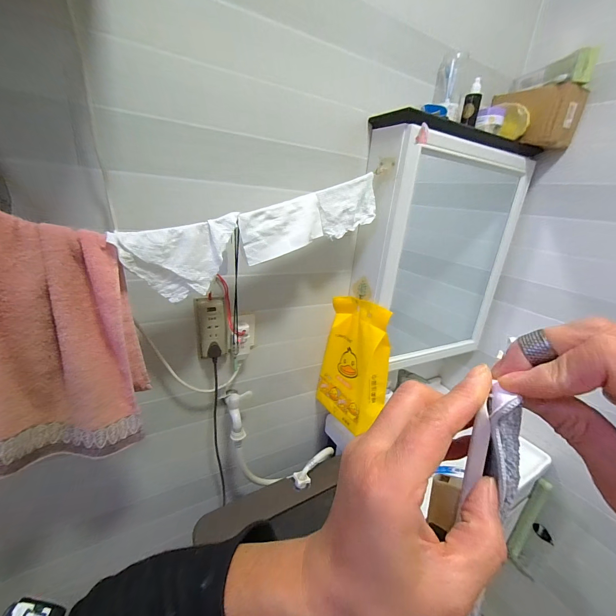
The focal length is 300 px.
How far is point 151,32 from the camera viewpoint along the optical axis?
0.515m

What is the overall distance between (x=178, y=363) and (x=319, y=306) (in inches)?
16.18

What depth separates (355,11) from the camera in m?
0.650

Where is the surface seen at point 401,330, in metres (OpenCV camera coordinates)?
(0.464, 0.109, 1.498)

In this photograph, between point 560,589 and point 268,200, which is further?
point 560,589

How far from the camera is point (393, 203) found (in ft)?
2.385

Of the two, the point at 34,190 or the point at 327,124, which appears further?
the point at 327,124

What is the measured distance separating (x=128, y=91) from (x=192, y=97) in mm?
127

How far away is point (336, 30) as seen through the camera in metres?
0.661

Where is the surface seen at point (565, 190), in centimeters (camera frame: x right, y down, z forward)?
(77.6, -35.3, 90.9)

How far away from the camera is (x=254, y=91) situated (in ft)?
2.184

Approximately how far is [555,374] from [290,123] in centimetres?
78.5

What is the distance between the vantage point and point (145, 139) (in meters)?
0.545

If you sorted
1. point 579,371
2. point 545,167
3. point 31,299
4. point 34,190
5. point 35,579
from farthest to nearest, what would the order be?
point 545,167 > point 35,579 > point 34,190 > point 31,299 > point 579,371

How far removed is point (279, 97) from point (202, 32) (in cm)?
18.8

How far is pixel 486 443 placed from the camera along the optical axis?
0.161m

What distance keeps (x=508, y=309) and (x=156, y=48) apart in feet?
3.918

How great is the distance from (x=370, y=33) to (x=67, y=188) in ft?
2.330

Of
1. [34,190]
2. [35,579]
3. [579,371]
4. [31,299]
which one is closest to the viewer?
[579,371]

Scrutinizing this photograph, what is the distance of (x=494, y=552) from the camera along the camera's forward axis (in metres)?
0.138

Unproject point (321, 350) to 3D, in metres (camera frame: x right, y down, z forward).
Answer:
(0.041, 0.134, 0.945)

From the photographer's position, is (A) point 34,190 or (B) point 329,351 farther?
(B) point 329,351

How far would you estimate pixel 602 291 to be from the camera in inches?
35.50
